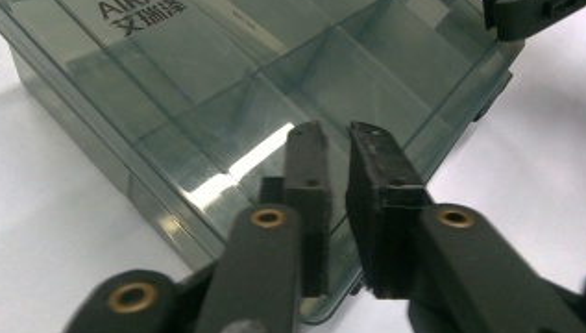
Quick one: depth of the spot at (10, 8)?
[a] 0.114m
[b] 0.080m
[a] 0.114m
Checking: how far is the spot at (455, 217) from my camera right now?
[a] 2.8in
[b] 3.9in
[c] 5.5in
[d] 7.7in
[a] 2.8in
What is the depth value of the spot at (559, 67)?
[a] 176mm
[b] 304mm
[b] 304mm
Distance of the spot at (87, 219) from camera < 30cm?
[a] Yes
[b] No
[a] Yes
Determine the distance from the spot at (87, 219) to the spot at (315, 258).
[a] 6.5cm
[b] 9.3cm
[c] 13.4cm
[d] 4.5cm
[b] 9.3cm
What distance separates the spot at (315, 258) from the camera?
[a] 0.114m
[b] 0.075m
[b] 0.075m
